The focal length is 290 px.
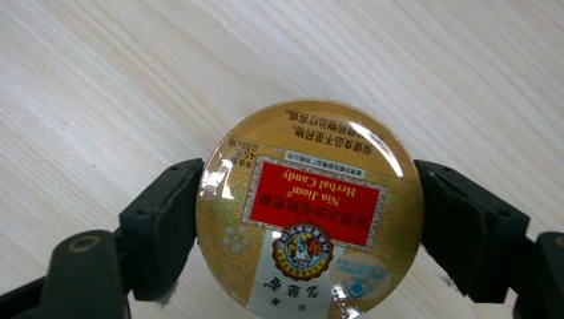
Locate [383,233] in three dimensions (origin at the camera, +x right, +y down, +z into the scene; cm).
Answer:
(2.8, 2.0, 7.8)

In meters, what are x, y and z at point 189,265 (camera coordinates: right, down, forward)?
(-0.050, 0.058, 0.158)

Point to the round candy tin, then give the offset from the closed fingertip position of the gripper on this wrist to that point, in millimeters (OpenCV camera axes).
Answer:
[309, 210], offset (-1, 7, -35)

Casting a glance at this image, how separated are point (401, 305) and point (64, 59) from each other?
23.5 cm

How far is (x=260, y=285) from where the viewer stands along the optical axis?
0.078 metres

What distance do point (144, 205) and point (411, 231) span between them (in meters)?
0.068

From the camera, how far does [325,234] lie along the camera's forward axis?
77 mm

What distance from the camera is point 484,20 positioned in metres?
0.188

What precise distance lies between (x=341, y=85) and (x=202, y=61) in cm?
8.1

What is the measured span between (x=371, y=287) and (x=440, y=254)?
0.021 meters

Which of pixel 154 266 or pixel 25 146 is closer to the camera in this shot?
pixel 154 266

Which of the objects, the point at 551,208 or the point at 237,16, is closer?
the point at 237,16

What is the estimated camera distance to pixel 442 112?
0.181 meters

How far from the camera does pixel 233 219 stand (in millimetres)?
77

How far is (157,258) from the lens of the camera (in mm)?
63

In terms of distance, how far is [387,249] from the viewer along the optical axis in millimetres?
78

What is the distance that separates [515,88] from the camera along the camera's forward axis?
0.189 metres

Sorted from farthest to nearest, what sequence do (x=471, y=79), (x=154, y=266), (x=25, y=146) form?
(x=471, y=79) → (x=25, y=146) → (x=154, y=266)
